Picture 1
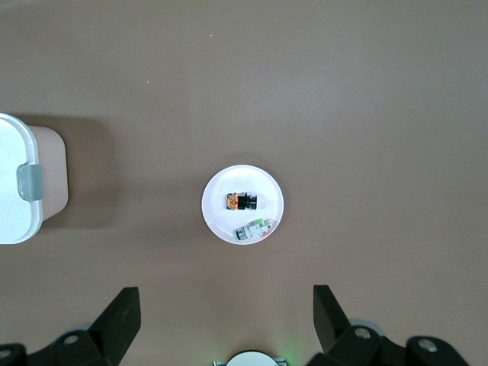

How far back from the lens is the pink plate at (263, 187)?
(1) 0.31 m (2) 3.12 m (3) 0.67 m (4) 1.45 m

(3)

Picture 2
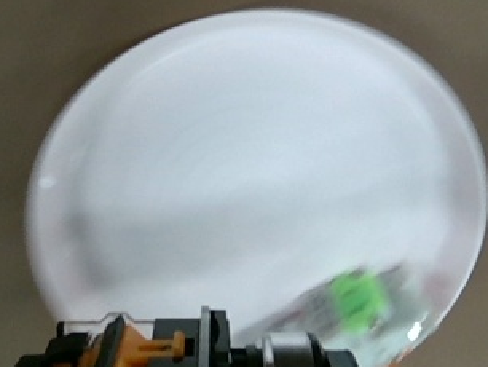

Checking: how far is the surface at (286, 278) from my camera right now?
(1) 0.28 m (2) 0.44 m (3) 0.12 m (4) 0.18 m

(1)

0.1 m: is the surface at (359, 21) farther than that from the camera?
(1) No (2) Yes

(2)

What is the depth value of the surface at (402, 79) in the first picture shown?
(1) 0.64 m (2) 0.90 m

(1)

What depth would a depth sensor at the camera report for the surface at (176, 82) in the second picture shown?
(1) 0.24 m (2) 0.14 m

(1)

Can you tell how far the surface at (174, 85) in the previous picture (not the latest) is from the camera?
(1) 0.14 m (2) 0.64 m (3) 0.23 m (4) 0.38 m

(2)

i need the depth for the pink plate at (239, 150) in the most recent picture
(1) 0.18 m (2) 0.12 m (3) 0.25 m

(3)

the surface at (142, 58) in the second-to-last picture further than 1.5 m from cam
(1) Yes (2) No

(2)

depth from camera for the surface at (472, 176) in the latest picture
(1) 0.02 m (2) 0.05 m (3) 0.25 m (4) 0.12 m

(3)

